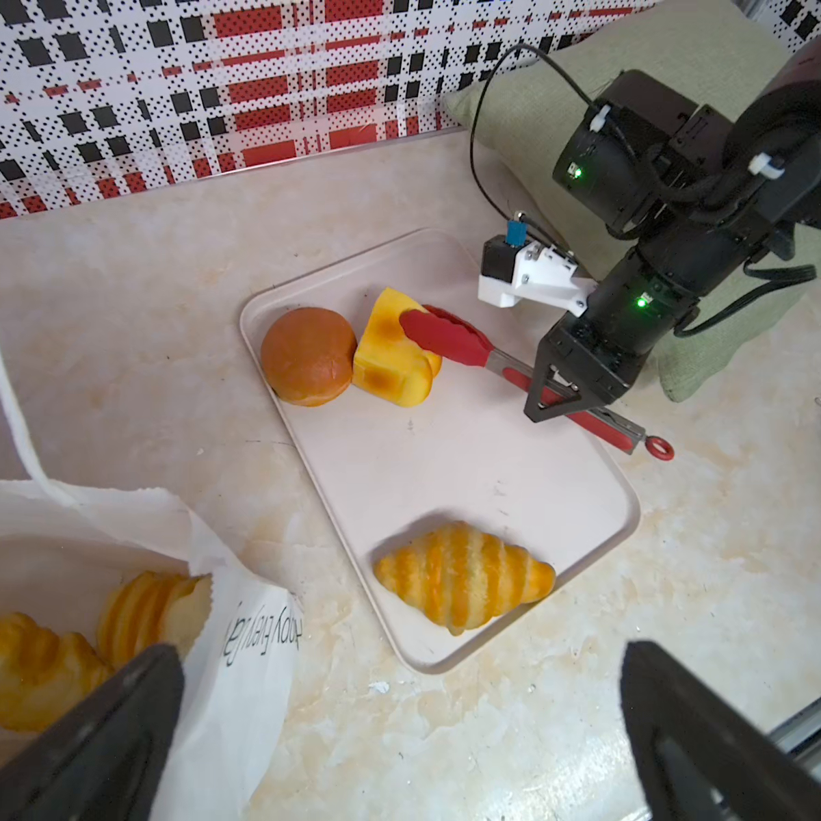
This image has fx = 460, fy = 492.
> Give me the width of the round brown bun, please. (Unit: cm) Digits only.
8.6
